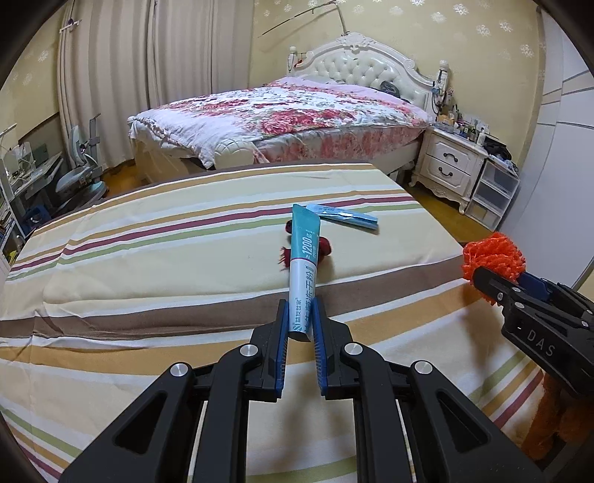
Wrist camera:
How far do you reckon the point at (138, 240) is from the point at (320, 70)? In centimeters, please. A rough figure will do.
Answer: about 267 centimeters
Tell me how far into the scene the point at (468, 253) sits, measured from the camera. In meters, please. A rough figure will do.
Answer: about 0.16 meters
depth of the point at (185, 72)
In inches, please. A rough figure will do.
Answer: about 70 inches
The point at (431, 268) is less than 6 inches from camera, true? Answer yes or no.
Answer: no
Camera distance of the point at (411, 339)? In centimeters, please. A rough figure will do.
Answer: about 15 centimeters
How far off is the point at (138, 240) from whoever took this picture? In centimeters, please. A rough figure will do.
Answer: about 22 centimeters
